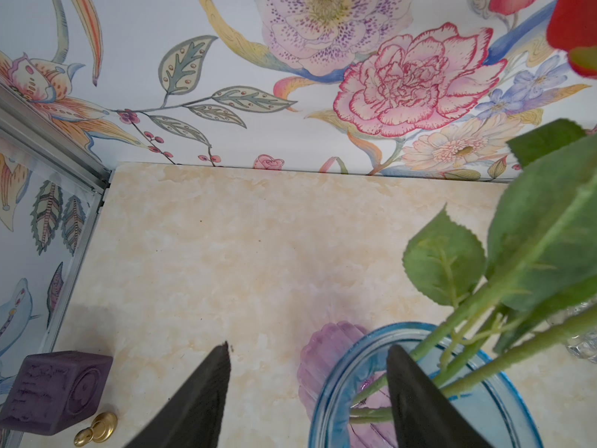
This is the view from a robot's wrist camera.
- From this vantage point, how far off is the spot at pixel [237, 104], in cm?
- Approx. 28.2 centimetres
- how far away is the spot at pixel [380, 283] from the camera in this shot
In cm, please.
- Approx. 33.5 centimetres
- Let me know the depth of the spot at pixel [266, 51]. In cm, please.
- Approx. 22.5 centimetres
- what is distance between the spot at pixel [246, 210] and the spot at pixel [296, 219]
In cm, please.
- Approx. 7.3 centimetres
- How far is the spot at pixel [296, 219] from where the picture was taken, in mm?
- Approx. 365 millimetres
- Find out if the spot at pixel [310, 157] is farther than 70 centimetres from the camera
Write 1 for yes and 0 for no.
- 0
